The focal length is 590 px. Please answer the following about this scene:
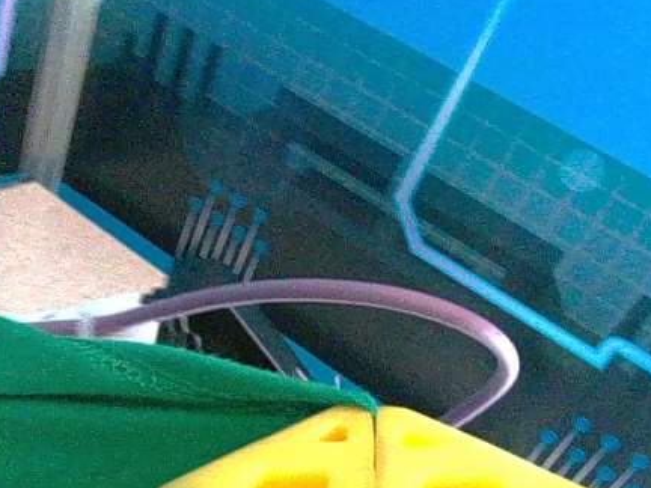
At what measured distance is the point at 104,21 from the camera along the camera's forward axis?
785mm

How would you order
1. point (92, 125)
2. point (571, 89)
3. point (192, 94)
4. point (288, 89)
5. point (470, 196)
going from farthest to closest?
point (92, 125) > point (192, 94) > point (288, 89) > point (470, 196) > point (571, 89)

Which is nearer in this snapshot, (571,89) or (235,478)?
(235,478)

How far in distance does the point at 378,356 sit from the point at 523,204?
0.896 ft

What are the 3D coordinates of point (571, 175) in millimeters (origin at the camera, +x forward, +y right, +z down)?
(584, 253, -70)

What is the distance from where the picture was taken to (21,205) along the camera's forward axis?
811 millimetres

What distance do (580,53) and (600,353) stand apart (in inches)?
12.61

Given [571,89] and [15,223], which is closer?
[571,89]

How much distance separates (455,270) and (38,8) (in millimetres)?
616

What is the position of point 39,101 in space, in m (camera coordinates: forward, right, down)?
(0.831, -0.394, -0.198)

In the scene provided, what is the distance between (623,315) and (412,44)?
366 millimetres

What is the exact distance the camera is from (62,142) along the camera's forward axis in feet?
2.869

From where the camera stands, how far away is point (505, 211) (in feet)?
2.054

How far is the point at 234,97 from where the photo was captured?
0.733m

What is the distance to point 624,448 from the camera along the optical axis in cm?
64.7

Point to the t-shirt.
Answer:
(23, 423)

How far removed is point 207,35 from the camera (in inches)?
28.45

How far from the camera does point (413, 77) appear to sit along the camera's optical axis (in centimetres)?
62.6
